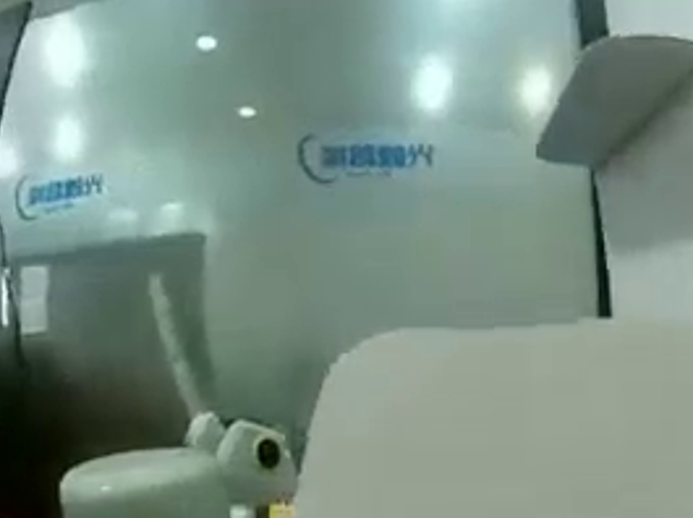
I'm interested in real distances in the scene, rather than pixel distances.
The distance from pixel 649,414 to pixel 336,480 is 4.3 cm.
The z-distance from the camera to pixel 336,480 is 6.9 cm.
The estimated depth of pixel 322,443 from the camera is 7.4 cm.
